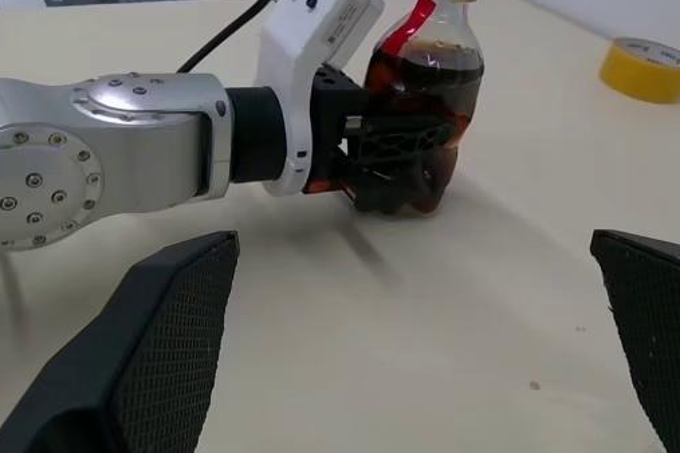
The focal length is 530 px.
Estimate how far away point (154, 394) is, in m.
0.066
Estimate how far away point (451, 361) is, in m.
0.262
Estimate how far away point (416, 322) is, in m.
0.279
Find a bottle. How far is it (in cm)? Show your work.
Position in the image: (427, 66)
Opposite edges: (368, 72), (477, 96)
Apparent size = √((477 − 368)² + (96 − 72)²) = 112 px
Physical size ≈ 6.4 cm
Distance = focal length × physical size ÷ apparent size = 530 × 6.4 ÷ 112 = 30.3 cm
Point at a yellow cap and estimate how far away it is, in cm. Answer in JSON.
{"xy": [647, 70], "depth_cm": 53.7}
